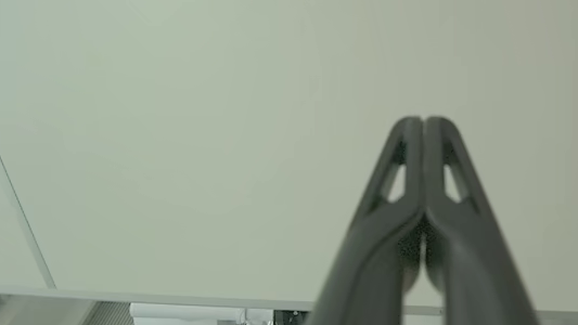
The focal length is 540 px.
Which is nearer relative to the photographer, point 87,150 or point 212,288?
point 87,150

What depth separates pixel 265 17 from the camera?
0.743 metres

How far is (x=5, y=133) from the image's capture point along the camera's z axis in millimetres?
970

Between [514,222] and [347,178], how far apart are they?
0.288 m

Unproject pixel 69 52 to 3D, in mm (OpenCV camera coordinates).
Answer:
(-310, -162, 851)

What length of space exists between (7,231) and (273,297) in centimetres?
49.1

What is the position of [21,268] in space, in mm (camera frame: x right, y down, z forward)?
(-490, 193, 1165)

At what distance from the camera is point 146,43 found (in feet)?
2.661

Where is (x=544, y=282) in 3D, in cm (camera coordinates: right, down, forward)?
(44.8, 22.0, 89.7)

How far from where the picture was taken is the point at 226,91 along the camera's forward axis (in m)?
0.826

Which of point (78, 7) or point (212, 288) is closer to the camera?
point (78, 7)

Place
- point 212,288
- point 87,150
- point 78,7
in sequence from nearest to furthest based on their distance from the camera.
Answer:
point 78,7
point 87,150
point 212,288

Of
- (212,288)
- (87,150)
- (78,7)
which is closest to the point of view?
(78,7)

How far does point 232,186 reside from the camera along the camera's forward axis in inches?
36.68

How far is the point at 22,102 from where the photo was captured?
3.036 feet

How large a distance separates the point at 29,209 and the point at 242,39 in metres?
0.539

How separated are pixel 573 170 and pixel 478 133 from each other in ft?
0.546

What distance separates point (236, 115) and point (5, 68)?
0.345 m

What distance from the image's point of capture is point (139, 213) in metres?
1.014

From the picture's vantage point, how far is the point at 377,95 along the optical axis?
76.8cm

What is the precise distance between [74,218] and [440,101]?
680mm

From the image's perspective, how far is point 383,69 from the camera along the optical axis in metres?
0.743
